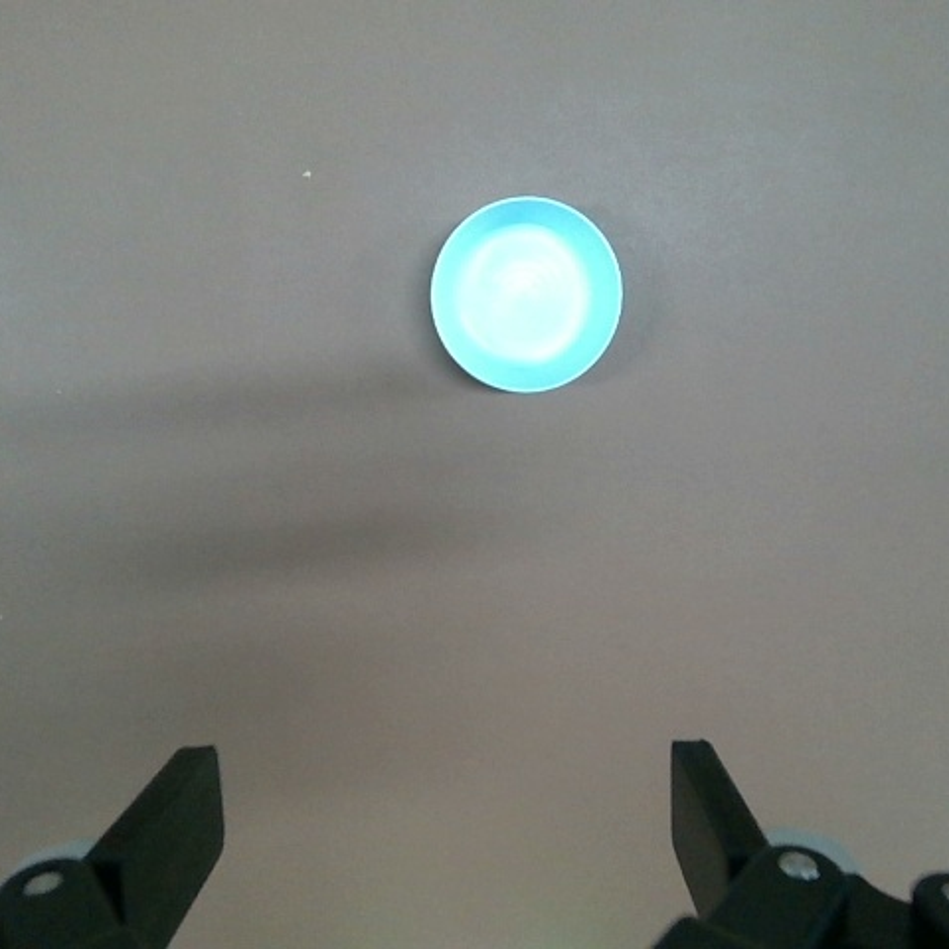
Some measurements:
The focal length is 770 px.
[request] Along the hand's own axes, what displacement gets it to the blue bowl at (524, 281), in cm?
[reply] right by 3.3, up by 15.0, forward by 37.0
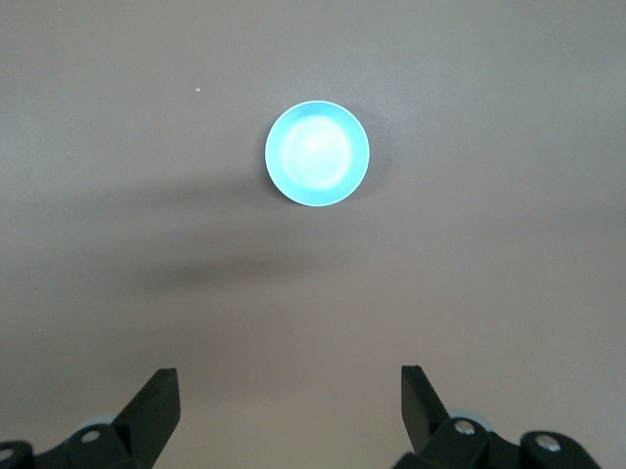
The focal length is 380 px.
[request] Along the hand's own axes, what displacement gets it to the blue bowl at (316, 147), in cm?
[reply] right by 1.5, up by 13.4, forward by 32.6
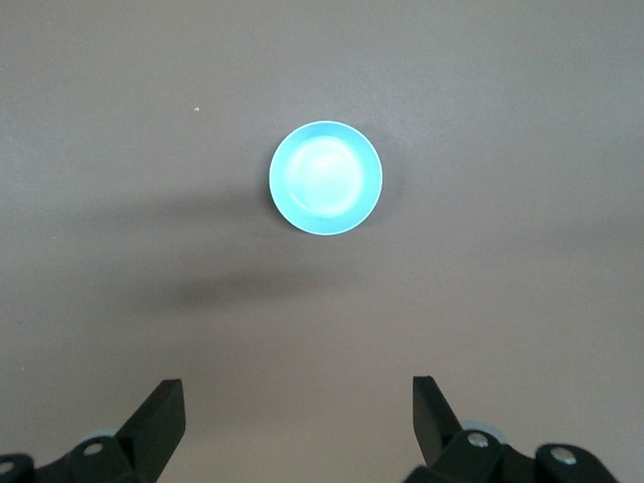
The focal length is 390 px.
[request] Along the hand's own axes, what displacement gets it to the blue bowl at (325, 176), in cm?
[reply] right by 1.5, up by 10.2, forward by 30.1
